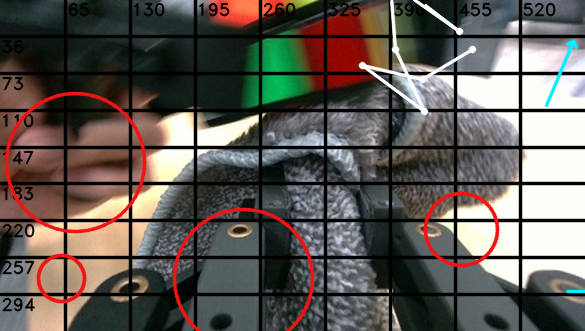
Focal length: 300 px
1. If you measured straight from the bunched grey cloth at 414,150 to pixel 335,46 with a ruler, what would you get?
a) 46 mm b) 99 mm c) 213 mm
a) 46 mm
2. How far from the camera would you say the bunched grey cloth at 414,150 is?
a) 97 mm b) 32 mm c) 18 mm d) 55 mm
a) 97 mm
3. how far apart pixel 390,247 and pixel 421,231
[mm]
9 mm
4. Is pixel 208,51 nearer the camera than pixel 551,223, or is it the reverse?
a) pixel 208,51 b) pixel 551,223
a) pixel 208,51
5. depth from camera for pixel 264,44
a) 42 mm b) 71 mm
b) 71 mm
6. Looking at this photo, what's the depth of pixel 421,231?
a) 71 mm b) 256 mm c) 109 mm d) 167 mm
a) 71 mm
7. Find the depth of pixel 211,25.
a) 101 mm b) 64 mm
b) 64 mm
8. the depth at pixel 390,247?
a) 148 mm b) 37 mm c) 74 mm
c) 74 mm
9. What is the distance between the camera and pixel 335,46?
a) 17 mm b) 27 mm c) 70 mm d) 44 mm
c) 70 mm
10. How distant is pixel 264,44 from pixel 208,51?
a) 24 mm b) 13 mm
b) 13 mm
